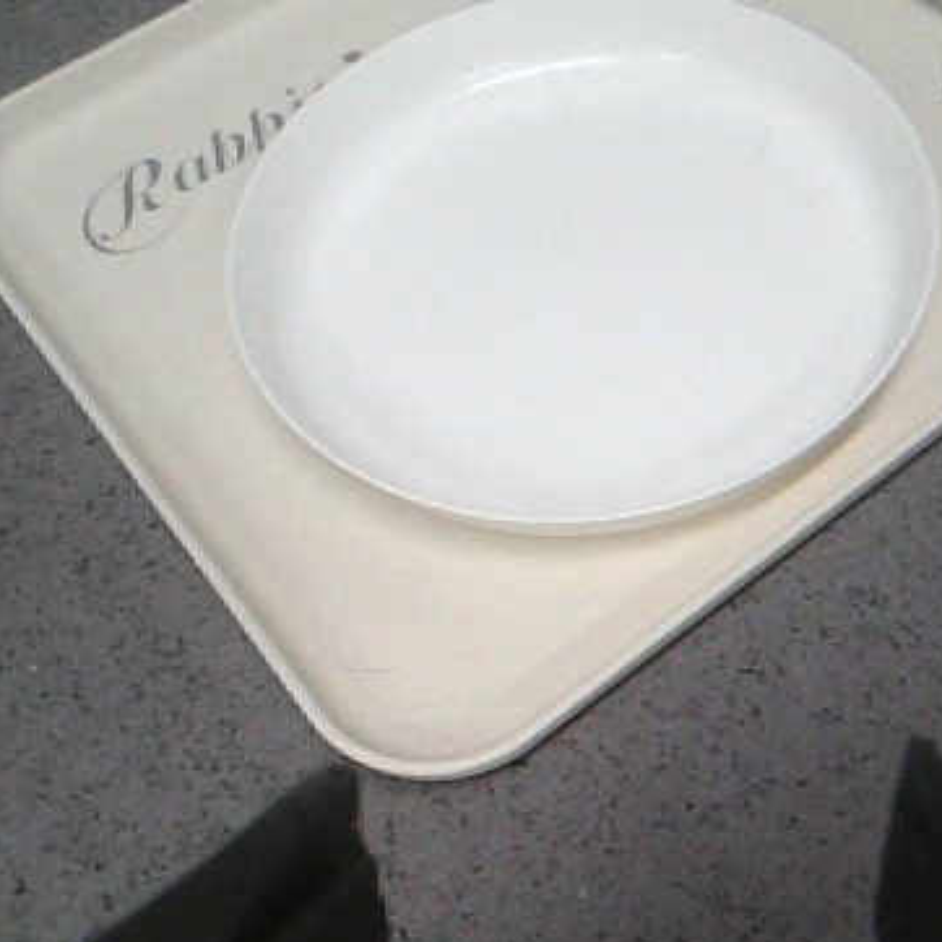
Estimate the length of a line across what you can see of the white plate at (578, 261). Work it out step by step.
True span: about 18.1 cm
Edges: (230, 265), (935, 265)
Span in the image = 935 - 230 = 705 px
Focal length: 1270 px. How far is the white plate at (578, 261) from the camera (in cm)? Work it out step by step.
Distance = focal length * true span / span in the image = 1270 * 18.1 / 705 = 32.6 cm
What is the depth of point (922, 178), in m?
0.333
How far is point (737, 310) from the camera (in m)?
0.334
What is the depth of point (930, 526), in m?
0.303
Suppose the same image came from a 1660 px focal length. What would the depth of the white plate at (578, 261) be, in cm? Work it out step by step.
Distance = focal length * true span / span in the image = 1660 * 18.1 / 705 = 42.6 cm
